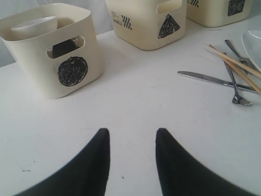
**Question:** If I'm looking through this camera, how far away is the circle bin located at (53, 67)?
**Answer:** It's roughly 0.39m from the lens.

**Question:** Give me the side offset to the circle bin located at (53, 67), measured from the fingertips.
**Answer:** Looks like 0.15m to the left.

